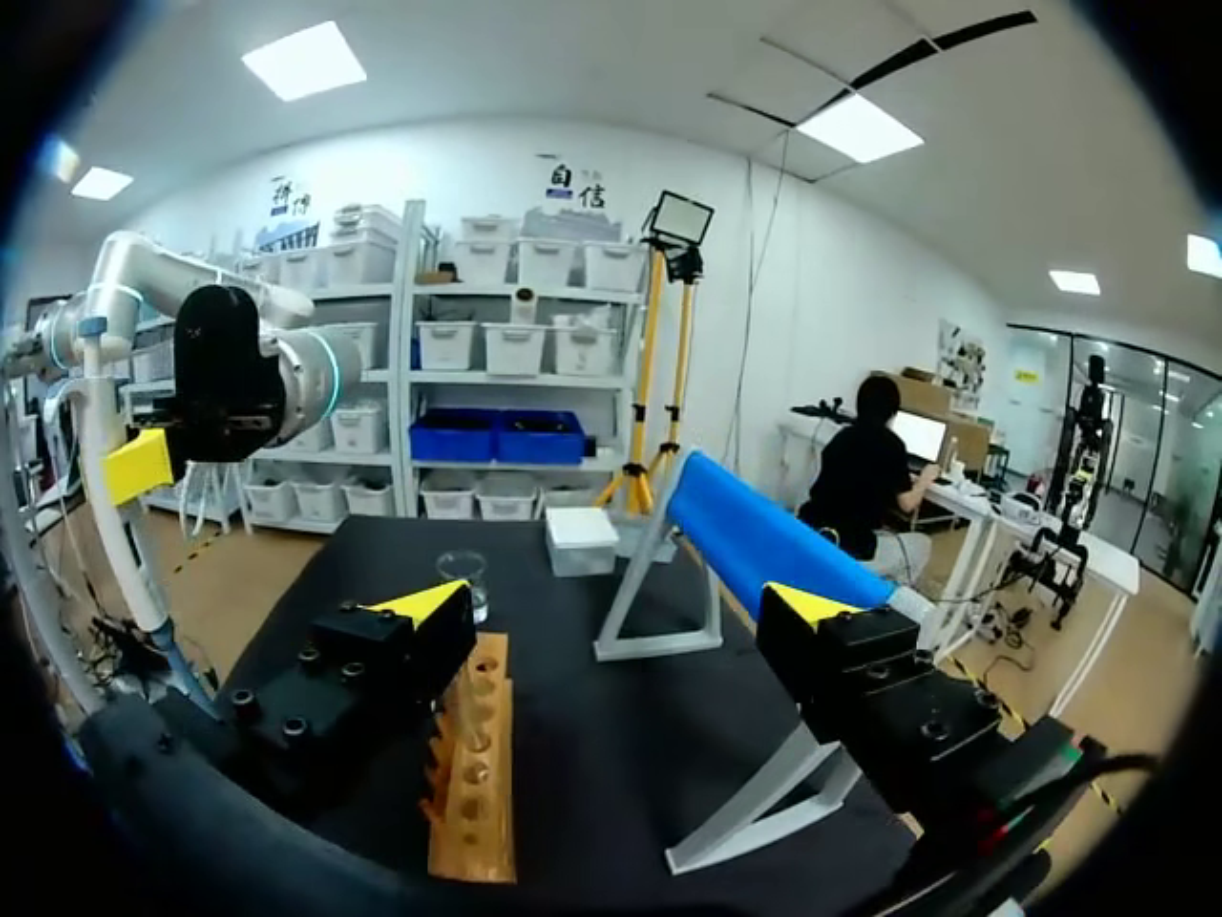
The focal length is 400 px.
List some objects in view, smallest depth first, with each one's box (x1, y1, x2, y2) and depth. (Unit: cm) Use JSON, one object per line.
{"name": "white storage bin", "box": [544, 508, 619, 577], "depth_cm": 61.4}
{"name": "white storage bin", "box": [319, 241, 395, 288], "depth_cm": 149.9}
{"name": "white storage bin", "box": [325, 323, 376, 369], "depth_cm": 161.7}
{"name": "computer monitor", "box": [892, 411, 947, 464], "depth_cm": 162.8}
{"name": "white storage bin", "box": [330, 401, 388, 455], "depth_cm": 169.0}
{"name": "white storage bin", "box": [462, 216, 517, 243], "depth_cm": 169.6}
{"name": "white storage bin", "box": [483, 323, 548, 376], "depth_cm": 172.0}
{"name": "white storage bin", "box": [454, 241, 512, 285], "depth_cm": 172.2}
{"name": "white storage bin", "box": [418, 321, 475, 371], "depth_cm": 173.3}
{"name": "white storage bin", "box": [292, 481, 346, 523], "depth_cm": 173.9}
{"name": "white storage bin", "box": [517, 239, 579, 288], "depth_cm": 174.9}
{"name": "blue plastic bin", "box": [409, 409, 500, 462], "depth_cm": 176.2}
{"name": "white storage bin", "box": [584, 243, 647, 292], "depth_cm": 177.8}
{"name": "white storage bin", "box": [342, 483, 393, 516], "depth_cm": 179.2}
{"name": "blue plastic bin", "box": [496, 411, 584, 464], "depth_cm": 182.2}
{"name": "white storage bin", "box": [554, 327, 617, 376], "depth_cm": 183.9}
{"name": "white storage bin", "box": [420, 470, 475, 520], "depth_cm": 192.3}
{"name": "white storage bin", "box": [475, 472, 538, 522], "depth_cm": 207.7}

